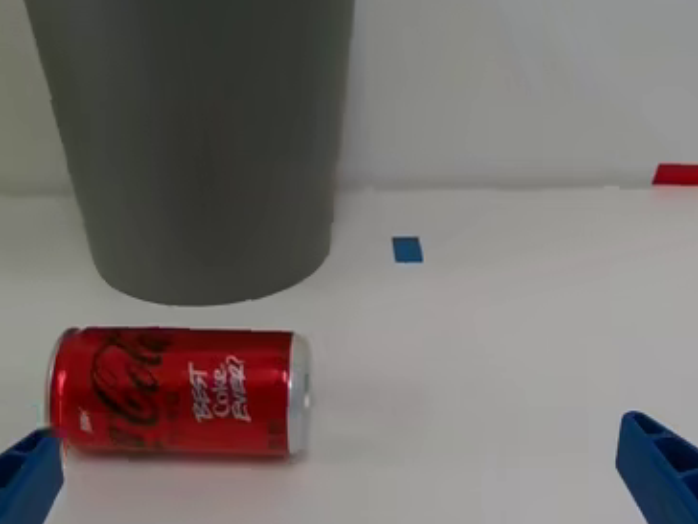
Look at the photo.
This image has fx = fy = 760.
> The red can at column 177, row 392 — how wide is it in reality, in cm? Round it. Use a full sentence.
The physical width of the red can at column 177, row 392 comes out to 5cm.
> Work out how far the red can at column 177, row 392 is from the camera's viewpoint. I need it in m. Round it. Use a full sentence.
The estimated depth of the red can at column 177, row 392 from the camera is 0.30m.
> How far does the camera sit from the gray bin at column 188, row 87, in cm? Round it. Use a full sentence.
The gray bin at column 188, row 87 has a depth from the camera of 38cm.
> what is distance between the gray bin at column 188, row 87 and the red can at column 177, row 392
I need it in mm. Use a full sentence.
In the real scene, the gray bin at column 188, row 87 and the red can at column 177, row 392 are separated by 156mm, point to point.
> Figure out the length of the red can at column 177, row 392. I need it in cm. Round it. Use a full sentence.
Along its longest axis, the red can at column 177, row 392 measures 11cm.
